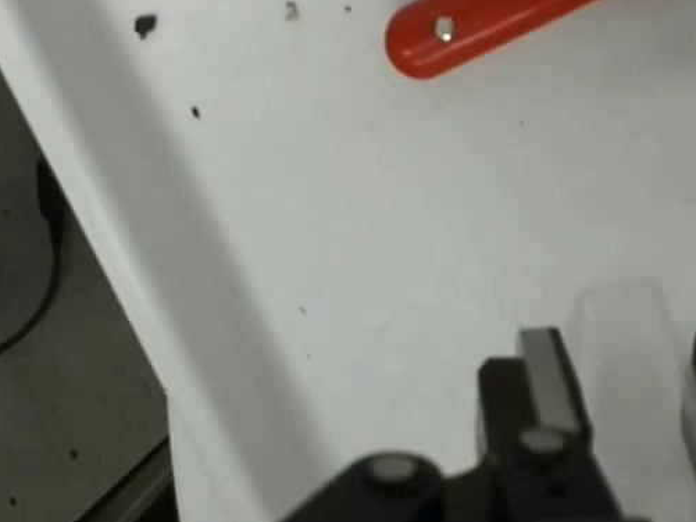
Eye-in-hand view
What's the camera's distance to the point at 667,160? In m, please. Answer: Roughly 0.235 meters
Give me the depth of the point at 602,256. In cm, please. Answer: Roughly 24.7 centimeters
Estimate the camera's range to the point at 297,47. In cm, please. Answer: Roughly 25.9 centimeters
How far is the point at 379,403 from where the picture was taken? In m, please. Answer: Roughly 0.282 meters
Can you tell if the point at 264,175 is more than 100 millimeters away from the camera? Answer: Yes
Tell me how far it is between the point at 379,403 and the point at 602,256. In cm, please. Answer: Roughly 7.6 centimeters
